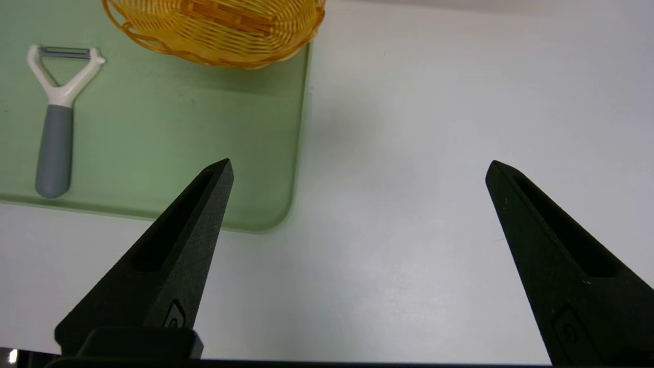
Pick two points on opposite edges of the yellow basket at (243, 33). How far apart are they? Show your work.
True span ≈ 15.4 cm
Opposite edges: (126, 34), (316, 34)
Span in the image = 316 - 126 = 190 px
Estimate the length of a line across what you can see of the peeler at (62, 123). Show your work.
True span ≈ 14.5 cm
Opposite edges: (59, 196), (66, 47)
Span in the image = √((66 - 59)² + (196 - 47)²) = 149 px
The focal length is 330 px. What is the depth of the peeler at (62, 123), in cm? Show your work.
Depth = focal length · true span / span in the image = 330 · 14.5 / 149 = 32.1 cm
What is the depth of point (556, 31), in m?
0.305
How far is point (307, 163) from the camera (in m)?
0.313
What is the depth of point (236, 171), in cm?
31.4
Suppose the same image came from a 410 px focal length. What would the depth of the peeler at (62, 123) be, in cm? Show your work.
Depth = focal length · true span / span in the image = 410 · 14.5 / 149 = 39.9 cm
